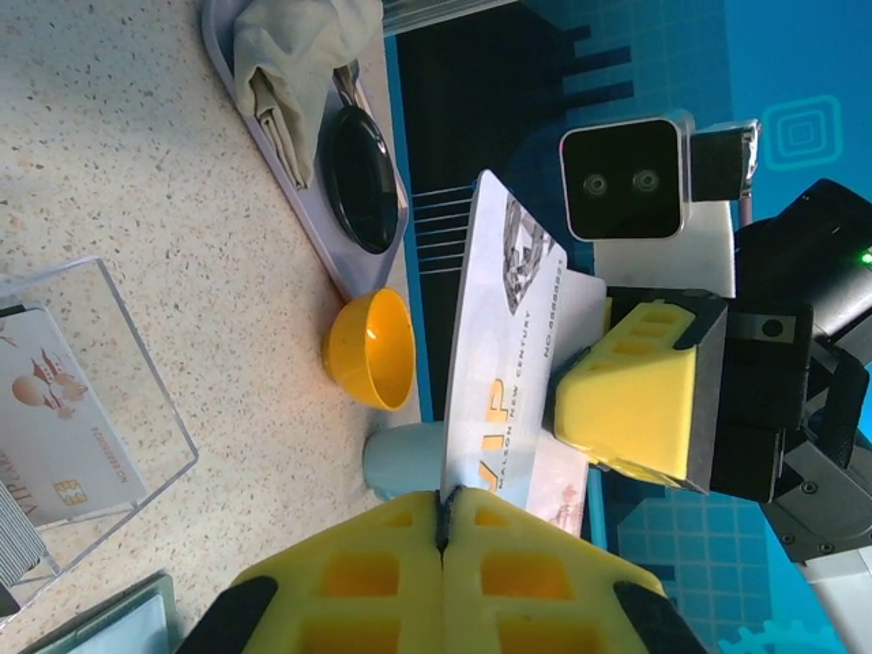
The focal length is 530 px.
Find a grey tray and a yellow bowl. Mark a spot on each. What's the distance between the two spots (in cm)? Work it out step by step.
Grey tray: at (359, 271), depth ≈ 54.8 cm
Yellow bowl: at (359, 364), depth ≈ 43.9 cm
Offset in the image plane ≈ 8.9 cm
Depth offset = 54.8 - 43.9 = 10.9 cm
Straight-line distance = √(offset in the image plane² + depth offset²) = √(8.9² + 10.9²) = 14.1 cm
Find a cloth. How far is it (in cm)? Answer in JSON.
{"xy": [289, 41], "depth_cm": 39.8}
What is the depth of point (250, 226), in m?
0.40
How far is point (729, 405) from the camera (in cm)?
17.9
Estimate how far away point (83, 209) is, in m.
0.27
